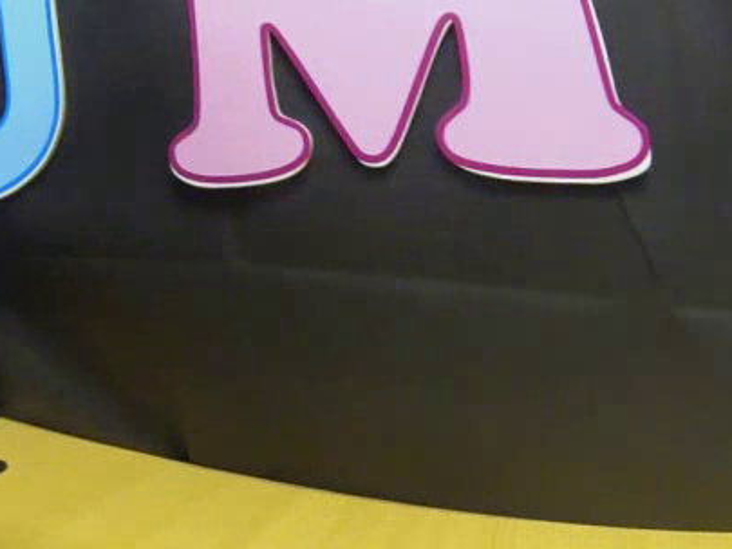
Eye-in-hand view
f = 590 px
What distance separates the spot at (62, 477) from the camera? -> approximately 51.2 cm
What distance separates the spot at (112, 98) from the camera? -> approximately 44.7 cm
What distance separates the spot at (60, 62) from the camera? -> approximately 44.9 cm
